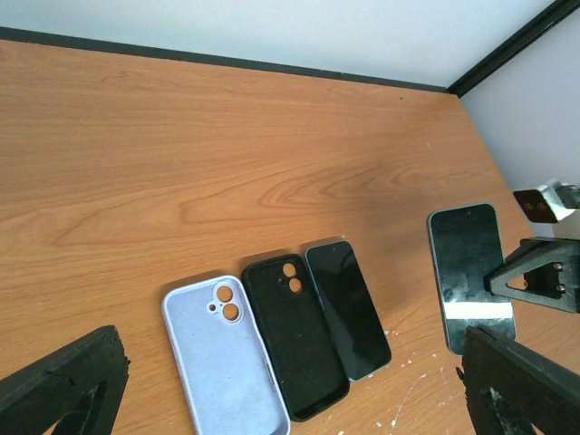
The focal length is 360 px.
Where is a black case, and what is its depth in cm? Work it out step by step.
Location: (313, 381)
Endpoints: (270, 259), (323, 410)
Apparent size = √((323 - 270)² + (410 - 259)²) = 160 px
True size ≈ 15.2 cm
Depth = focal length · true size / apparent size = 360 · 15.2 / 160 = 34.2 cm
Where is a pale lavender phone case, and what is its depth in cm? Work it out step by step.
Location: (232, 391)
Endpoints: (181, 376), (265, 351)
Apparent size = √((265 - 181)² + (376 - 351)²) = 88 px
True size ≈ 7.9 cm
Depth = focal length · true size / apparent size = 360 · 7.9 / 88 = 32.3 cm
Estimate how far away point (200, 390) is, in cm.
28.9
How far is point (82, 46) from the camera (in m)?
0.386
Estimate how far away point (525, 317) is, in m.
0.567
